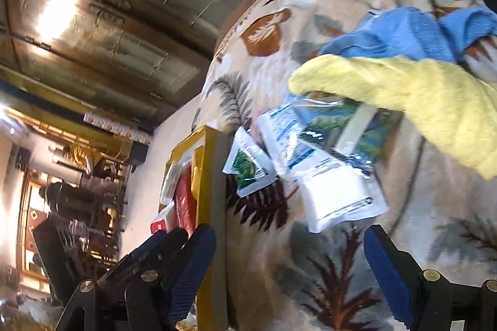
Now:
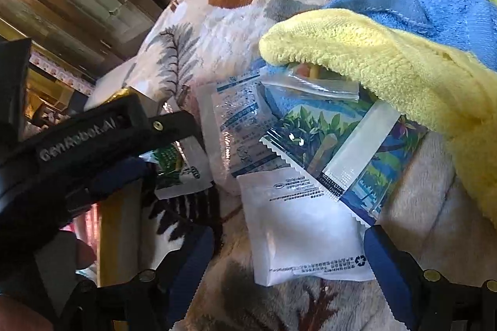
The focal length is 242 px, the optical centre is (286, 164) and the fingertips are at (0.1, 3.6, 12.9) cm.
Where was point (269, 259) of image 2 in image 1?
[316, 214]
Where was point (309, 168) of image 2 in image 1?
[326, 150]
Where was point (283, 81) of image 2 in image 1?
[305, 103]
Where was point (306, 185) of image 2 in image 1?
[332, 162]
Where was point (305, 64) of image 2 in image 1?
[314, 91]
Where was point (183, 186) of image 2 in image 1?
[257, 183]
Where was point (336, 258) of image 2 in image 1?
[354, 201]
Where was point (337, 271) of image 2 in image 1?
[357, 210]
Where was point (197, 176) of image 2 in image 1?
[266, 173]
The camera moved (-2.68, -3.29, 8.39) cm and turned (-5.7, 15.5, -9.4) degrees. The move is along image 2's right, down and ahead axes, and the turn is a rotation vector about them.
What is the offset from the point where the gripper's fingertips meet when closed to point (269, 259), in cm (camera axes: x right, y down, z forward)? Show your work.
Match in image 1: (316, 214)
Lens distortion: small
With the camera's turn undone = (316, 214) rotated by (5.7, -15.5, 9.4) degrees = (244, 188)
Parallax in y = 188 - 259 = -71 px
Pixels from centre = 188 - 164 = 24 px
Depth = (focal length * move down - pixels from centre * move ahead) / parallax = (242 * (-3.29) - 24 * 8.39) / (-71) = (-796.18 - 201.36) / (-71) = -997.54 / (-71) = 14.0 cm
Right of the camera ~ -1.0 cm
Down from the camera ~ 5.9 cm
Offset = (right, down, depth) - fingertips = (-1.0, 5.9, 14.0) - (0.1, 3.6, 12.9) = (-1.1, 2.3, 1.1) cm
Between the fingers? no
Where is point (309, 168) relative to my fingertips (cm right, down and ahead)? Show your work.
Match in image 1: (326, 150)
Lens distortion: small
With the camera's turn undone = (326, 150) rotated by (5.7, -15.5, 9.4) degrees = (264, 127)
Parallax in x = 264 - 309 = -45 px
Pixels from centre = 264 - 286 = -22 px
Depth = (focal length * move right - pixels from centre * move ahead) / parallax = (242 * (-2.68) - (-22) * 8.39) / (-45) = (-648.56 - (-184.58)) / (-45) = -463.98 / (-45) = 10.3 cm
Right of the camera = (x - centre x) * depth / focal length = (309 - 286) * 10.3 / 242 = 1.0 cm
Down from the camera = (y - centre y) * depth / focal length = (168 - 164) * 10.3 / 242 = 0.2 cm
Offset = (right, down, depth) - fingertips = (1.0, 0.2, 10.3) - (0.1, 3.6, 12.9) = (0.9, -3.4, -2.6) cm
Between the fingers? no
